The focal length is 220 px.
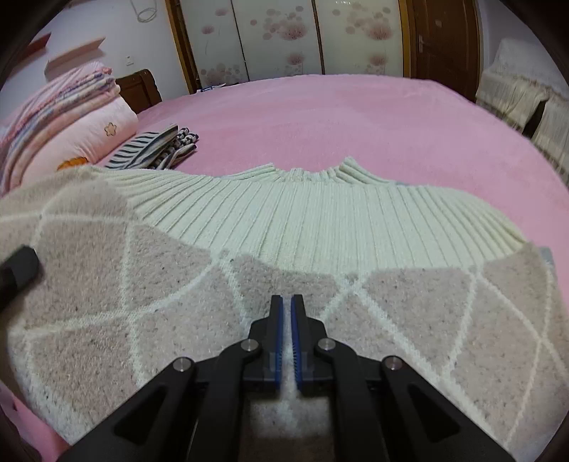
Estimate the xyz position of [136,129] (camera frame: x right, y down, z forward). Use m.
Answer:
(-0.702, -0.541, 0.733)

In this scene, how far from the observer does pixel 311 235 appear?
0.147 meters

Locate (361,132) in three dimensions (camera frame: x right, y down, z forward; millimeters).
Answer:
(114, -169, 283)

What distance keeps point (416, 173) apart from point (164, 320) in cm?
26.2

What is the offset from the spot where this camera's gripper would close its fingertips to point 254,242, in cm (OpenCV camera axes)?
(-2.3, -3.8, 1.8)

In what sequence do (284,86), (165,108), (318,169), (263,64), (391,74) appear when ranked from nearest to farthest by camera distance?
(318,169) < (284,86) < (165,108) < (391,74) < (263,64)

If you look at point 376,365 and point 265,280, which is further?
point 265,280

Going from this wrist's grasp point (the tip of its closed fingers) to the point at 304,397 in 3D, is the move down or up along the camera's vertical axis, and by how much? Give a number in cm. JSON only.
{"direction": "down", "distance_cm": 2.7}

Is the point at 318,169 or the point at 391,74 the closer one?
the point at 318,169

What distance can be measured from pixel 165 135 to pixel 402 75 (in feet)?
6.432

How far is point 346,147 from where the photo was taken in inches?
9.96

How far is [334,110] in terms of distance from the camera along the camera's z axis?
378mm

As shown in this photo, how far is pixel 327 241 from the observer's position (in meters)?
0.142

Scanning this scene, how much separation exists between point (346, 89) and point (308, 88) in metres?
0.144

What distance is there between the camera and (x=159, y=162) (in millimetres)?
298

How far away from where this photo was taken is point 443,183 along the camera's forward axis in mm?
182

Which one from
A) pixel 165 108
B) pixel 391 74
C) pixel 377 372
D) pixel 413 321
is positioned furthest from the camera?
pixel 391 74

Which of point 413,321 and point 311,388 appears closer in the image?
point 311,388

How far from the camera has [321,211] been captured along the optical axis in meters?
0.164

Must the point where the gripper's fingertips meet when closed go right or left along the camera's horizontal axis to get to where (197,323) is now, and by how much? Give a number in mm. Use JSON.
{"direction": "left", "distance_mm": 50}

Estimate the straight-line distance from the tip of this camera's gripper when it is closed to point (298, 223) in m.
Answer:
0.059

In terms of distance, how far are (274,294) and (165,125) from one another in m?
0.866

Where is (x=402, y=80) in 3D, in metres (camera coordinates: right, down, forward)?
(0.577, -0.810, 0.730)

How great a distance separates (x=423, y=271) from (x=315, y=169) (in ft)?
0.515

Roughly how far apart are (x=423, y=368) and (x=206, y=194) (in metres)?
0.206

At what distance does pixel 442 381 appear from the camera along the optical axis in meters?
0.067

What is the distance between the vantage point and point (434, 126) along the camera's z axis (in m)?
0.290
